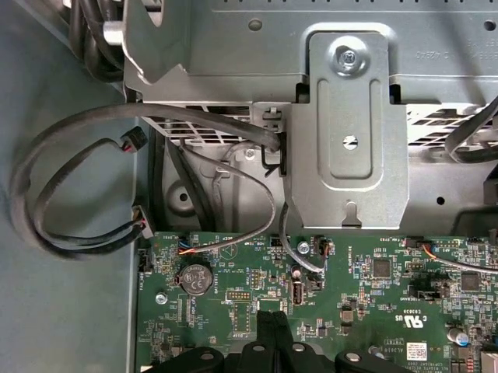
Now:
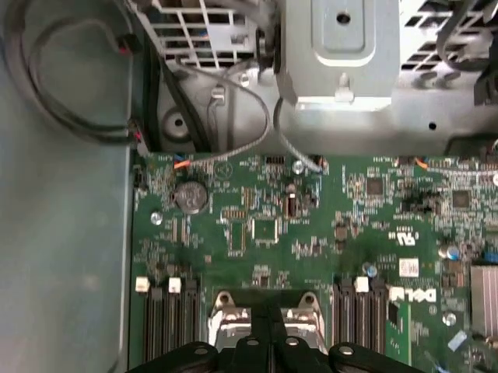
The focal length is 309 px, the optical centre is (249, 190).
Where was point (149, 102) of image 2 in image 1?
[154, 177]
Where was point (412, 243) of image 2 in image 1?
[420, 326]
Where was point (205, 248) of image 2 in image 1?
[210, 329]
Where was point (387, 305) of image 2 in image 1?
out of view
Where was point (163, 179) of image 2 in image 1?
[168, 259]
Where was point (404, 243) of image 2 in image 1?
[411, 326]
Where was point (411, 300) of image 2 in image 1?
out of view
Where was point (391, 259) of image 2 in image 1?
[399, 343]
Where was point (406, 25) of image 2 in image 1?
[414, 124]
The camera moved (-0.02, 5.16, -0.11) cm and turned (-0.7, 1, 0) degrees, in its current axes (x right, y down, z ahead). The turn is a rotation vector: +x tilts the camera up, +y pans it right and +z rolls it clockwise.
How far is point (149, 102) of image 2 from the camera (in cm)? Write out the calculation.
Same point in image 1: (154, 177)
Lens distortion: small
Corrected for the turn = (154, 177) rotated by (0.7, -1, 0) degrees = (148, 173)
Disparity in y = 173 - 102 = 71 px
Pixels from centre = 173 - 190 = -17 px
Depth = (focal length * move down - pixels from centre * move ahead) / disparity = (309 * 5.16 - (-17) * (-0.11)) / 71 = (1594.44 - 1.87) / 71 = 1592.57 / 71 = 22.4 cm
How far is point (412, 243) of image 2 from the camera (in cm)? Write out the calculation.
Same point in image 1: (420, 326)
Lens distortion: small
Corrected for the turn = (420, 326) rotated by (0.7, -1, 0) degrees = (412, 320)
Disparity in y = 320 - 243 = 77 px
Pixels from centre = 320 - 190 = 130 px
Depth = (focal length * move down - pixels from centre * move ahead) / disparity = (309 * 5.16 - 130 * (-0.11)) / 77 = (1594.44 - (-14.3)) / 77 = 1608.74 / 77 = 20.9 cm
